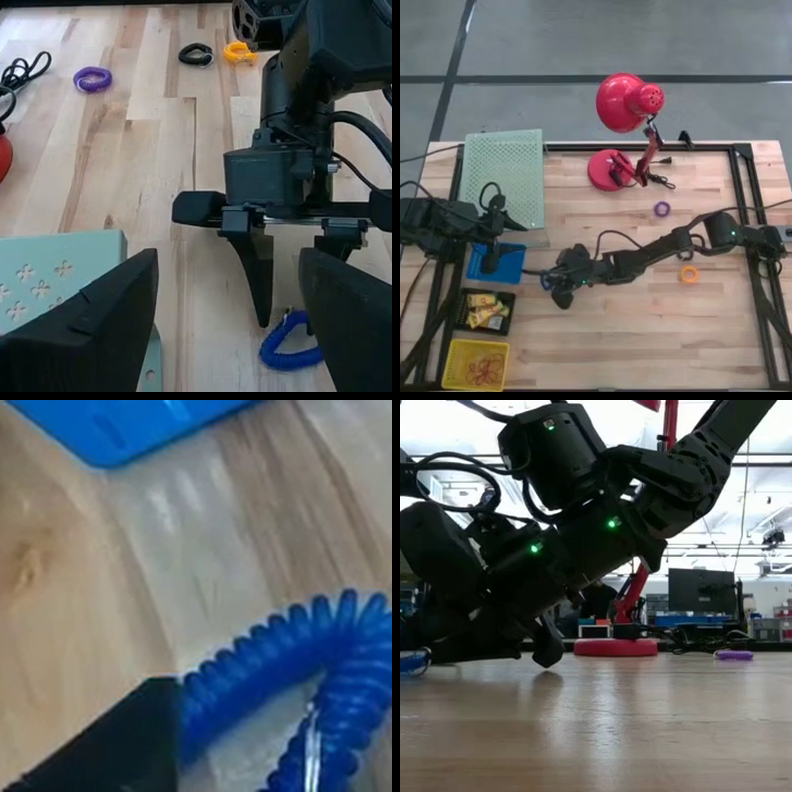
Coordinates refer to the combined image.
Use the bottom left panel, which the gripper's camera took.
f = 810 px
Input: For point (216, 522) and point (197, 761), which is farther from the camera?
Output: point (216, 522)
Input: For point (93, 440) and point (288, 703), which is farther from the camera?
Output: point (93, 440)
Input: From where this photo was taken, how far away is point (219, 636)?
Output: 144 mm
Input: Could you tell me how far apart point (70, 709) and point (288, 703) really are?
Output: 42 mm
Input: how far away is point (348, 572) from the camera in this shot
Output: 140 mm
